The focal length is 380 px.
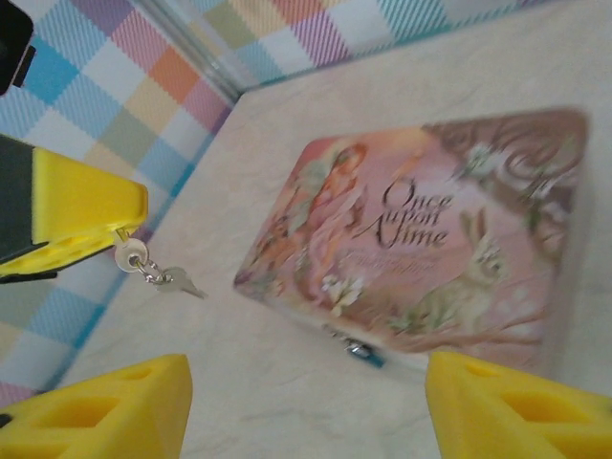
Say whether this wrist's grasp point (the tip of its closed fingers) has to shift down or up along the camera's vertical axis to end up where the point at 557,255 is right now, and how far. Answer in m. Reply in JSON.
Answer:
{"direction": "up", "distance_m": 0.022}

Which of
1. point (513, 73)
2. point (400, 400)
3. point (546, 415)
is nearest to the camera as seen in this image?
point (546, 415)

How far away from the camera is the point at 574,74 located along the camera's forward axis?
352mm

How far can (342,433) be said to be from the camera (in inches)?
11.86

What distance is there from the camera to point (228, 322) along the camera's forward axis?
45.6cm

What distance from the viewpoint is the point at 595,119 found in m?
0.316

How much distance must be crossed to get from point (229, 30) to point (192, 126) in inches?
8.67

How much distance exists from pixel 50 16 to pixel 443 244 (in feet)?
2.499

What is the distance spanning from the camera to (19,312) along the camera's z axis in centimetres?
64.5

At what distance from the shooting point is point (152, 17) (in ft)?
2.495

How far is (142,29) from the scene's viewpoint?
752mm

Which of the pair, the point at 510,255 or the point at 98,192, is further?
the point at 510,255

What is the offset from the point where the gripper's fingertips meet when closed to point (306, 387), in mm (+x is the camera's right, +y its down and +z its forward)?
(3, 109, 251)

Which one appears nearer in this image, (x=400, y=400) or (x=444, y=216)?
(x=444, y=216)

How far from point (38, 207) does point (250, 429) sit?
301 mm

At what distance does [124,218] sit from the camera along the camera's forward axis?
0.150 meters

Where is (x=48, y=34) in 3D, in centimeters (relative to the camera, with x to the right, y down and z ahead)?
(-43.7, -33.8, 64.3)

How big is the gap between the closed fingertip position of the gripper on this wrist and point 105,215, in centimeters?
10.2

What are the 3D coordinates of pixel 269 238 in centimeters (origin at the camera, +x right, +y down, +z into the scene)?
(-3.0, 0.7, 34.9)

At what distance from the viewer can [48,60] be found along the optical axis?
0.646 metres

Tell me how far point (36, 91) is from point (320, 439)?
2.313 feet

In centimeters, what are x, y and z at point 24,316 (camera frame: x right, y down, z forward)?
(-48.5, 15.1, 65.1)

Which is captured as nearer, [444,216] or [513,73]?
[444,216]

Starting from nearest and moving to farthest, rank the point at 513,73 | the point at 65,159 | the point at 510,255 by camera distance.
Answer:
the point at 65,159 < the point at 510,255 < the point at 513,73

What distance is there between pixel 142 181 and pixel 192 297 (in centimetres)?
36.3

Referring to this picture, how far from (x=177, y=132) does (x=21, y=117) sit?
0.280 m

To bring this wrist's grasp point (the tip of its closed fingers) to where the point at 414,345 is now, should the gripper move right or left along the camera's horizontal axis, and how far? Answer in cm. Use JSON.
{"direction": "right", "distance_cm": 6.4}
